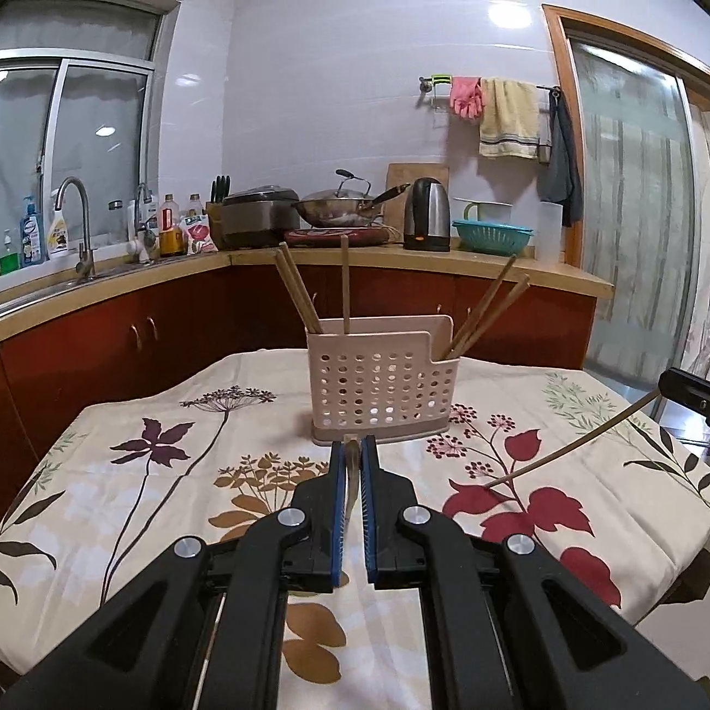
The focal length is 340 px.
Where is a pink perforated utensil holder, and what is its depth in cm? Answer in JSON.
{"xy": [374, 380], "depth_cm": 38.4}
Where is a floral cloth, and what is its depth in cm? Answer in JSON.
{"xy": [205, 457], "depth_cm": 37.9}
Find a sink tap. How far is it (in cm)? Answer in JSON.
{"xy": [86, 272], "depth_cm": 86.4}
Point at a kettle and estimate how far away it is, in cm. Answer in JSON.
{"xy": [426, 223], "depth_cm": 89.2}
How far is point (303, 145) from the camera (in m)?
1.31
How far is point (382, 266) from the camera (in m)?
0.84
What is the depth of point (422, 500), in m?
0.32
